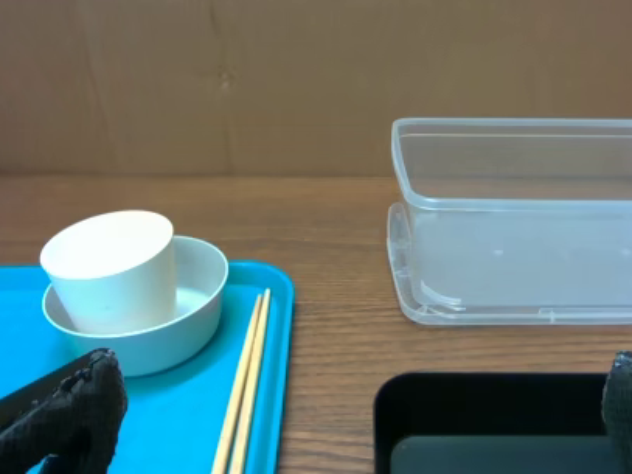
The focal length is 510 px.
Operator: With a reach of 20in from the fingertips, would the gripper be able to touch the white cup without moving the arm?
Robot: Yes
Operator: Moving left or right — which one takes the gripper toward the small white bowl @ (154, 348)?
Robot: Left
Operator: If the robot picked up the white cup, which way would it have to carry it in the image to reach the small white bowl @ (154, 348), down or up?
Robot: Down
